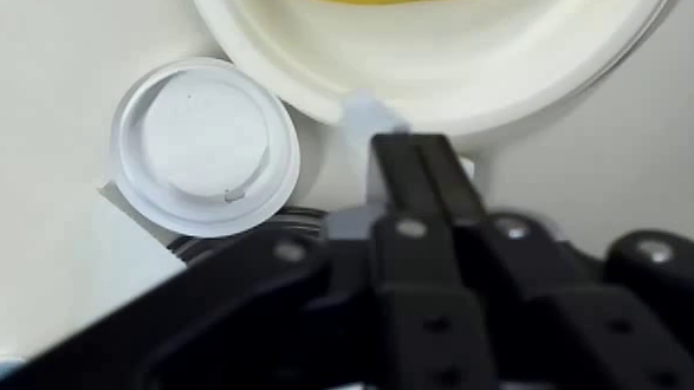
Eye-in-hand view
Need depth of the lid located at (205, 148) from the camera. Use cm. 42.8 centimeters.
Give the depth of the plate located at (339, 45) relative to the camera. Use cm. Looks like 40.3 centimeters.
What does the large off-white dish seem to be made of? It seems to be made of paper or molded fiber, like a disposable plate.
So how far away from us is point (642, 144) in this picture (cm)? Somewhere near 43.9 centimeters.
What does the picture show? A black robot gripper reaches over a pale surface holding a white plate with something yellow on it, a round white lid and a partly hidden dark striped item.
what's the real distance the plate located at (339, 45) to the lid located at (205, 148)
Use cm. Best guess: 8.6 centimeters.
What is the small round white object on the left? It looks like a lid, like one for a disposable cup.
